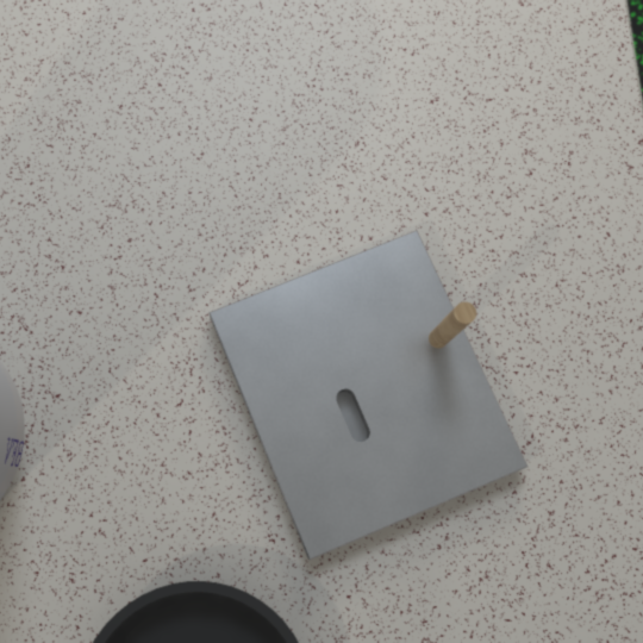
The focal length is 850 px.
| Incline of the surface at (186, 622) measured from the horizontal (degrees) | 0 |
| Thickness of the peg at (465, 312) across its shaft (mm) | 7 |
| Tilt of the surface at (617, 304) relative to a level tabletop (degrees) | 0 |
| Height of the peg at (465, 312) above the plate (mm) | 45 |
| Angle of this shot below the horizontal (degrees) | 77 |
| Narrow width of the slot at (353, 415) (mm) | 7 |
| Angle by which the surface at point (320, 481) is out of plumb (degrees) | 90 |
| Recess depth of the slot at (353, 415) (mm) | 8 |
